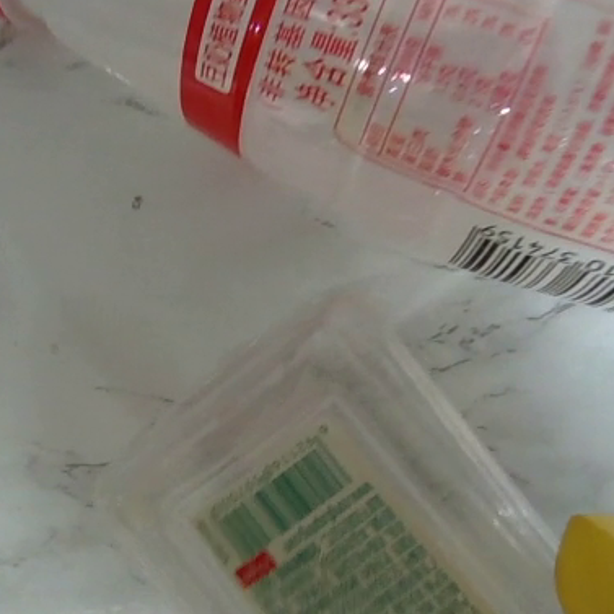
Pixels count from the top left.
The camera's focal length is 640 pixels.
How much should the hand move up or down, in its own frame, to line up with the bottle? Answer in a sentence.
You need 2.3 inches up.

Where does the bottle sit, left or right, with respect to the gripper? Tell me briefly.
The bottle? right.

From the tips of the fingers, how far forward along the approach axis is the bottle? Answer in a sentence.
The bottle is 0.9 inches ahead.

